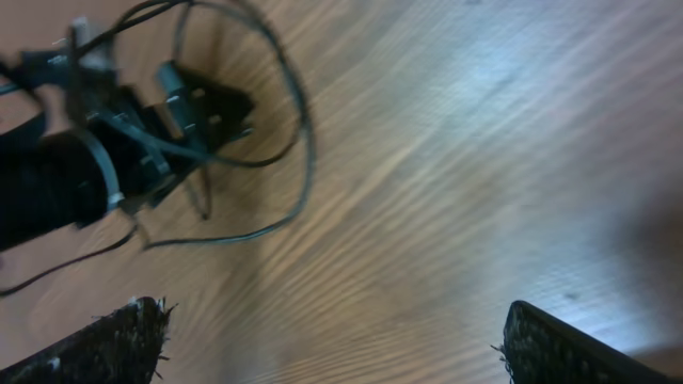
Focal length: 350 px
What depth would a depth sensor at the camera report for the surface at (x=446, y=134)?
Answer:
Approx. 23.7 centimeters.
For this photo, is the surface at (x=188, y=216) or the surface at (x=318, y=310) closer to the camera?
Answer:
The surface at (x=318, y=310).
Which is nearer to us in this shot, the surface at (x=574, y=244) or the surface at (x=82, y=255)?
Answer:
The surface at (x=574, y=244).
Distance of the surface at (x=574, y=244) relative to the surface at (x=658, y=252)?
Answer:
Approx. 3.9 centimeters.
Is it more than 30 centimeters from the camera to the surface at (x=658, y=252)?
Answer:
Nope.
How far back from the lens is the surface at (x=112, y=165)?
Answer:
Approx. 21.9 centimeters.
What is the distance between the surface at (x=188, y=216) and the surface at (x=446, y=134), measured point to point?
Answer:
Approx. 30.0 centimeters.
